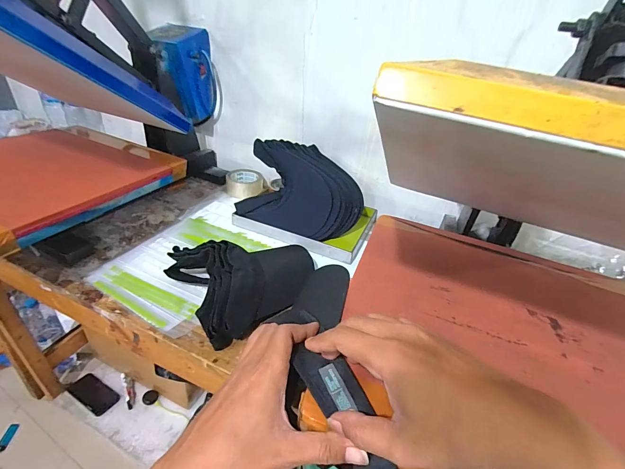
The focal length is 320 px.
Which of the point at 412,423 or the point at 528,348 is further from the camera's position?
the point at 528,348

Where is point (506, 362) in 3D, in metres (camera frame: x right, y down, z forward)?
(0.205, 0.135, 0.340)

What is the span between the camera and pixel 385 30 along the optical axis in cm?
64.9

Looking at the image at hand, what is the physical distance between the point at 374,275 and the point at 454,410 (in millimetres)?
235

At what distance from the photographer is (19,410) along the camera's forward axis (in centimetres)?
105.5

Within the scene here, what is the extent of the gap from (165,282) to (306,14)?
0.61m

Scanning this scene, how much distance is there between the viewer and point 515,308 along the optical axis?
410 mm

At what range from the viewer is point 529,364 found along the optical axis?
0.34 m

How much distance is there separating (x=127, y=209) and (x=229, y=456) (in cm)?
69.1

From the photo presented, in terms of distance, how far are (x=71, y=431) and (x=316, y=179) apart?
1085mm

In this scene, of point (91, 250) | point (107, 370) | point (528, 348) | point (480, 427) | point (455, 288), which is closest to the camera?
point (480, 427)

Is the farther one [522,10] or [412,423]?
[522,10]

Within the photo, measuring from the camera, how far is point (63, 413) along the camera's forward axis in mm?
1027

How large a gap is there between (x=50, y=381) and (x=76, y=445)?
245 mm

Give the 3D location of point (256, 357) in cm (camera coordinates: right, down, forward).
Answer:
(-5.2, 11.5, 30.0)

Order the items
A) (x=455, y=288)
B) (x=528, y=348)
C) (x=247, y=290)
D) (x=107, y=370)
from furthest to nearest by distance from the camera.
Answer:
(x=107, y=370) → (x=247, y=290) → (x=455, y=288) → (x=528, y=348)

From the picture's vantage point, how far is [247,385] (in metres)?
0.28

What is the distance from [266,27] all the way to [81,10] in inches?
13.71

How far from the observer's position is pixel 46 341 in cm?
111.2

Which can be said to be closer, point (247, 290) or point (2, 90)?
point (247, 290)

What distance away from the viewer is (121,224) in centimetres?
72.8

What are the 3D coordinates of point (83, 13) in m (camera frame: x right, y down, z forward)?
(-0.407, -0.392, 0.572)

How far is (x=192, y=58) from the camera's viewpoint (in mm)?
765
